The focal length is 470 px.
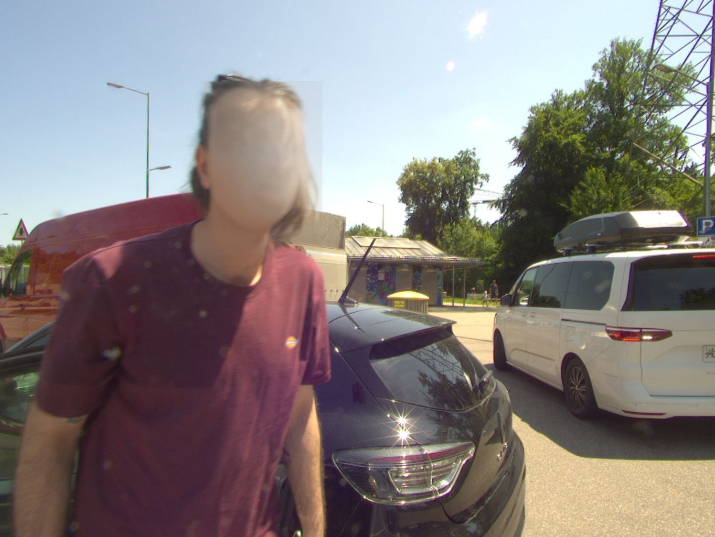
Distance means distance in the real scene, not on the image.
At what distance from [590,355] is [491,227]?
5325cm

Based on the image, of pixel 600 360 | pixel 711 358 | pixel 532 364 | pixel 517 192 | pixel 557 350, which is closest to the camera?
pixel 711 358

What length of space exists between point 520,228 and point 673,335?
49.0 meters

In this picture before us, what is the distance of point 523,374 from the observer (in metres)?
8.23

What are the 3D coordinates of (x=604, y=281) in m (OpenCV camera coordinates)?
(2.54, 0.13, 4.89)

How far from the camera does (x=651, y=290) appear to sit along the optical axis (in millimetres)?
4580

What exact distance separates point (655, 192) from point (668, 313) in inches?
2182

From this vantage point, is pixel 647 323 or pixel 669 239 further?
pixel 669 239

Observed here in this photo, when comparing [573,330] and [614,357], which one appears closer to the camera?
[614,357]

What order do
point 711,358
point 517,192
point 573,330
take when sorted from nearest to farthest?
point 711,358 < point 573,330 < point 517,192

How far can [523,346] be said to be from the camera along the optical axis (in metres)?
7.15

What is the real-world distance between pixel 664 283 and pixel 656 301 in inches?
7.3

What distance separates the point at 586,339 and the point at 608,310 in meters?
0.50

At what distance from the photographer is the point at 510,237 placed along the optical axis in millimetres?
51577

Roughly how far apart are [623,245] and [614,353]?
4.31ft

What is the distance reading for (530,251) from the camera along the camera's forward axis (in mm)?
51896

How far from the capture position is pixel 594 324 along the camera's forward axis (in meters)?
5.16

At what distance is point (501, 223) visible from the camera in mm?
55974

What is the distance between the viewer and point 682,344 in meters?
4.46

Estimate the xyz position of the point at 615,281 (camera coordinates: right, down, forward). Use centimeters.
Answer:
(264, 13, 484)

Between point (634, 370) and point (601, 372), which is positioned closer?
point (634, 370)

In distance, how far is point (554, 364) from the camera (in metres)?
6.12

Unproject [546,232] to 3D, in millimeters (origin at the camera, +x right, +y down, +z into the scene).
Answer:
(19560, -3513, 49084)
